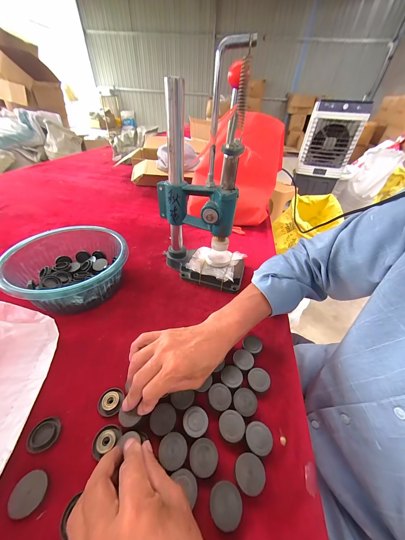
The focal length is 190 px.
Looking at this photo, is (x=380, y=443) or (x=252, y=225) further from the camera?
(x=252, y=225)

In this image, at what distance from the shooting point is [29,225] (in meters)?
0.602

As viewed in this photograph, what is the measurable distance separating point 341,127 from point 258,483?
2.943m

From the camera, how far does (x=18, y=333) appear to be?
1.075ft

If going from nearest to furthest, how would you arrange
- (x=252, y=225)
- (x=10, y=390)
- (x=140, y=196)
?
(x=10, y=390) < (x=252, y=225) < (x=140, y=196)

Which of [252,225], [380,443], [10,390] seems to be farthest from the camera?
[252,225]

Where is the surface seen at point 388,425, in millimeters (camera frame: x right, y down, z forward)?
(219, 184, 228)

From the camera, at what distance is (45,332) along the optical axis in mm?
332

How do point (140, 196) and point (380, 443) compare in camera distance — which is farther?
point (140, 196)

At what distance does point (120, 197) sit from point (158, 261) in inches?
18.74

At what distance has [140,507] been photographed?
14.4 cm

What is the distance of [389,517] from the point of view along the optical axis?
0.208 meters

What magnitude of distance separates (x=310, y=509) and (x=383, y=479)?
0.092 meters

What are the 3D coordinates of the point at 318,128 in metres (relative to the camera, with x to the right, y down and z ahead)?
(1.267, -1.547, 2.112)

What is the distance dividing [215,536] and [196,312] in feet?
0.909

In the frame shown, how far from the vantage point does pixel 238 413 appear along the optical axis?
25.8 cm

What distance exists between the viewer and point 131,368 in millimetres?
250

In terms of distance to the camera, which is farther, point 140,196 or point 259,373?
point 140,196

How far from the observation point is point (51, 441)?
0.235 m

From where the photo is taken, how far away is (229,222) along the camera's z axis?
38.6cm

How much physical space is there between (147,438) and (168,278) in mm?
300

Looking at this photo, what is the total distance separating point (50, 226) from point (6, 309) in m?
0.427

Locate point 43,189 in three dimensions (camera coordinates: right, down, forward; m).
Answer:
(-0.680, -0.346, 0.829)
